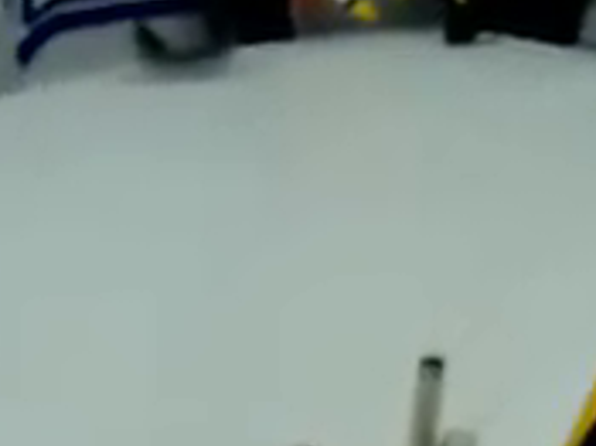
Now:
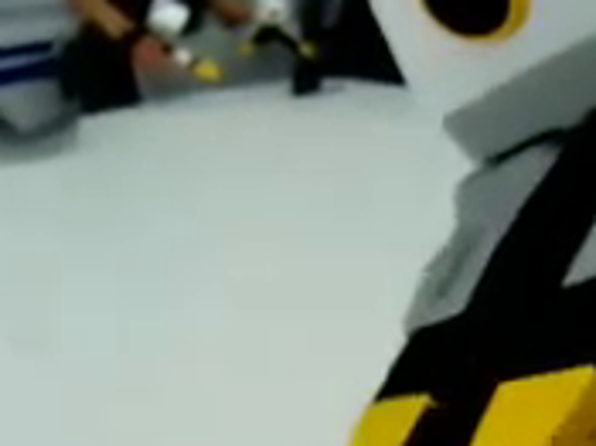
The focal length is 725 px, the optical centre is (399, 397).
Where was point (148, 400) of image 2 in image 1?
[308, 302]
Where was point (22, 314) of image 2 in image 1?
[180, 216]
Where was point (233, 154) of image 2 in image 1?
[390, 91]
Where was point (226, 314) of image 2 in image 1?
[387, 233]
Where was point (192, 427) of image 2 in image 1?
[352, 330]
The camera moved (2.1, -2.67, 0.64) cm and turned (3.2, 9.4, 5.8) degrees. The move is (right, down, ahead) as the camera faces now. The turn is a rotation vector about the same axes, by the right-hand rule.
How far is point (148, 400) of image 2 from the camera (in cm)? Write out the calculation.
Same point in image 1: (308, 302)
Lens distortion: too large to triangulate
Estimated depth ≈ 42.9 cm
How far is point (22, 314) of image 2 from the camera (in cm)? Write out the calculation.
Same point in image 1: (180, 216)
Lens distortion: too large to triangulate
Estimated depth ≈ 50.9 cm
